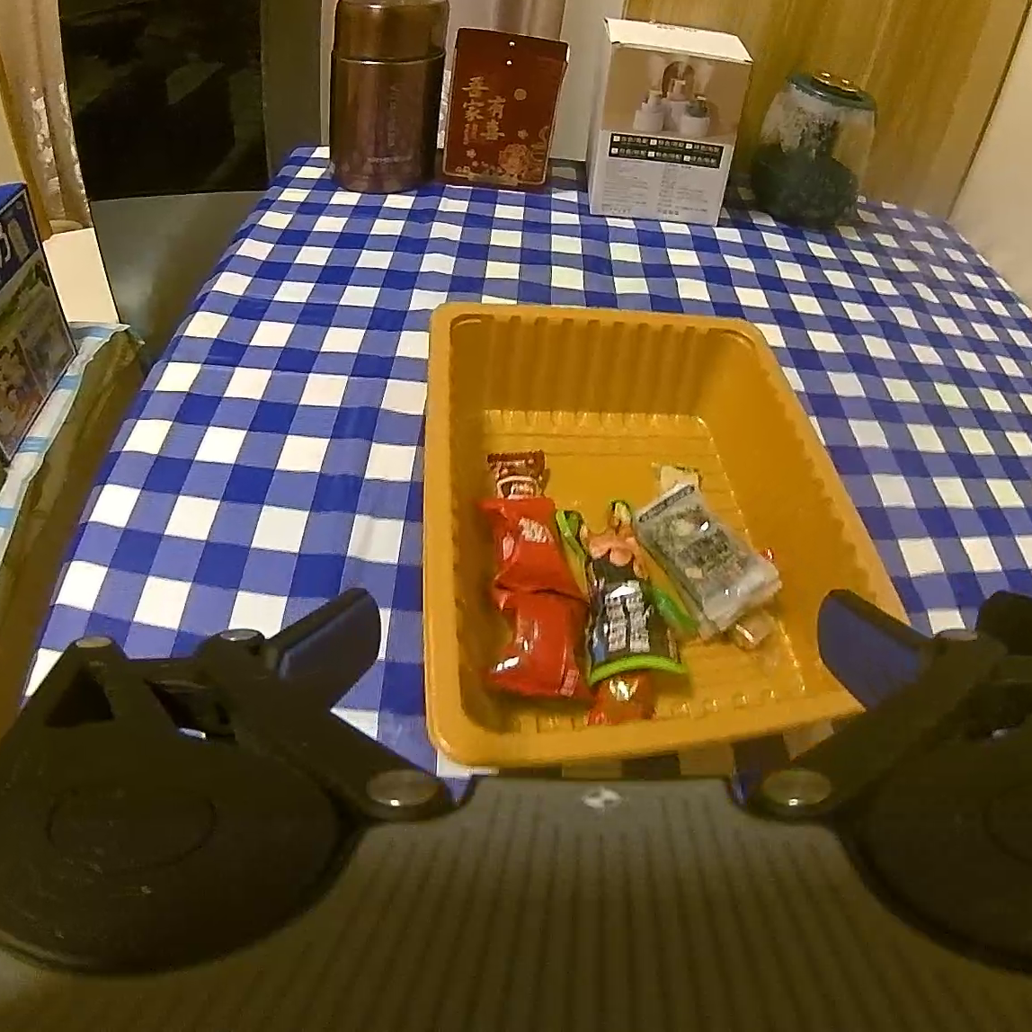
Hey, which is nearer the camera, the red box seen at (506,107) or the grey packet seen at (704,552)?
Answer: grey packet
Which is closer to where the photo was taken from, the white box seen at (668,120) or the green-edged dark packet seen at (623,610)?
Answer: green-edged dark packet
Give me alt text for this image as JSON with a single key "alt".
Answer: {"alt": "Gripper view of a yellow-orange plastic tray with small wrapped packets inside"}
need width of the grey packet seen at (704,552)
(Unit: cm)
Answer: 4
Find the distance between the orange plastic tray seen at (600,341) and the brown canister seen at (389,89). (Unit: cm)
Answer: 35
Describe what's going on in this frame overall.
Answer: A black gripper with two open jaws faces a yellow-orange plastic tray holding several small wrapped packets, some red, one dark with green edging and one greyish. Behind the tray stand a shiny brown canister, a dark red card or packet, a white printed box and a clear jar with a dark lid.
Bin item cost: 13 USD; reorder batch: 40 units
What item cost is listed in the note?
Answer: The listed item cost is 13 USD.
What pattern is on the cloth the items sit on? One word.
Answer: Checkered
